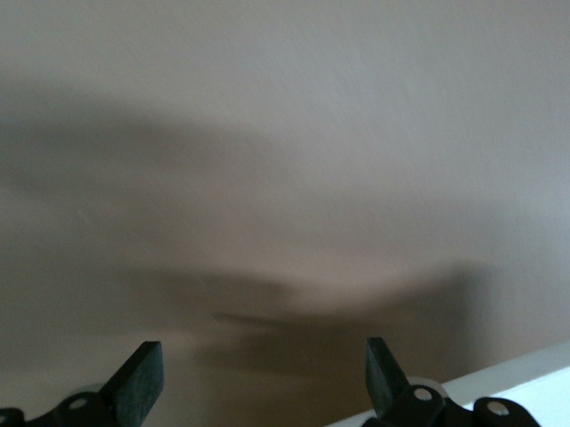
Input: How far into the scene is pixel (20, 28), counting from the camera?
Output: 0.137 meters.
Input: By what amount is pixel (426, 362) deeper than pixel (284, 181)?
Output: 0.052 meters.
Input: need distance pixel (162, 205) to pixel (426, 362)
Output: 0.193 meters.
